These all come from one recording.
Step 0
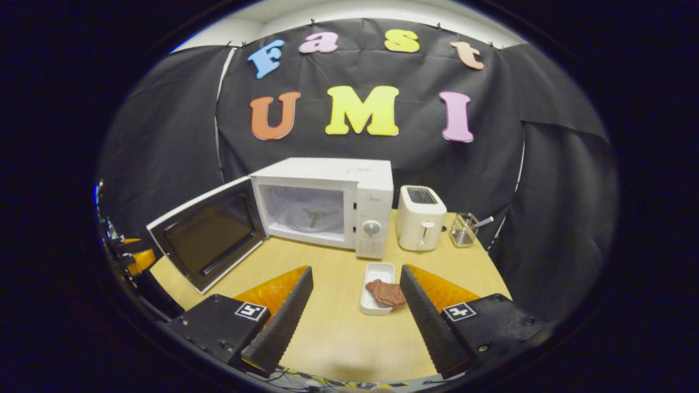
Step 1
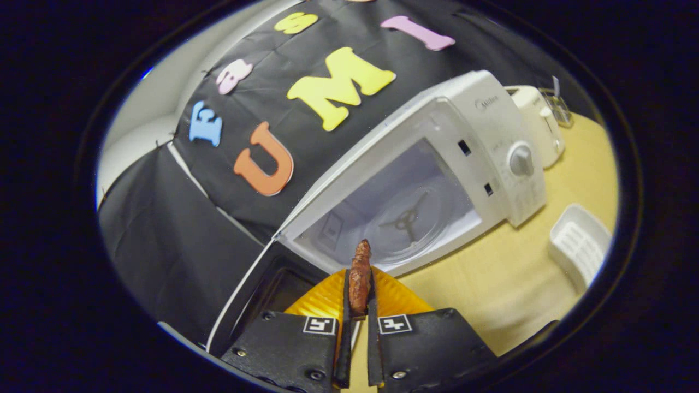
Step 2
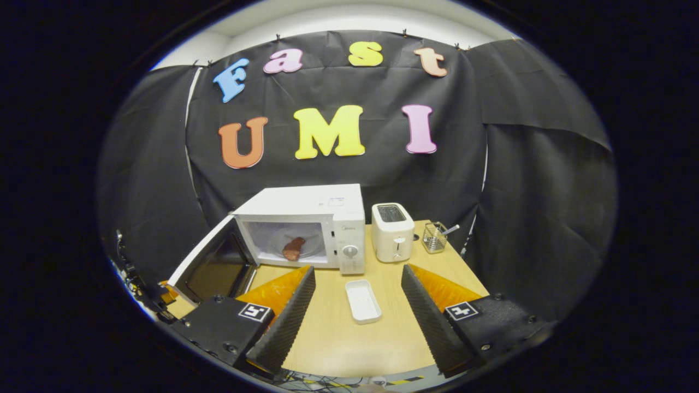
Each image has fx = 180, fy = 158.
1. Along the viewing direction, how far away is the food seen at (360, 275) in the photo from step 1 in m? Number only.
0.104
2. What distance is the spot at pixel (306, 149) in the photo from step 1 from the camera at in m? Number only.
0.655
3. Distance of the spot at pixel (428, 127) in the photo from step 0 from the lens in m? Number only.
0.716
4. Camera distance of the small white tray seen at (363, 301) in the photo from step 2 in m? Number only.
0.414
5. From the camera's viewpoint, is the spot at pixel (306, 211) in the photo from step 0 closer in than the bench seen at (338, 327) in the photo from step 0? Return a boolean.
False
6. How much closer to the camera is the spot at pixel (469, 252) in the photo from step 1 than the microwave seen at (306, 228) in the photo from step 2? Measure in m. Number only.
0.463
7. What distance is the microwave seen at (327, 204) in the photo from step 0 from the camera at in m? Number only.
0.699
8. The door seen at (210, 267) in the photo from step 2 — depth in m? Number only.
0.309
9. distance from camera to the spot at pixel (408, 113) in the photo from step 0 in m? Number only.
0.718
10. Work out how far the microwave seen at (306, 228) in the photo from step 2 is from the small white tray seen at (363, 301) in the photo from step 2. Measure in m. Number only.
0.411
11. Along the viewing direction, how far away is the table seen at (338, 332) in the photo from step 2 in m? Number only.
0.315
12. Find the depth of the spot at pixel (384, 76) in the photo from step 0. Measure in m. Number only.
0.658
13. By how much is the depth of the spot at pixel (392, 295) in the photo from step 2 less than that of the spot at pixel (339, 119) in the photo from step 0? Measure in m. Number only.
0.359
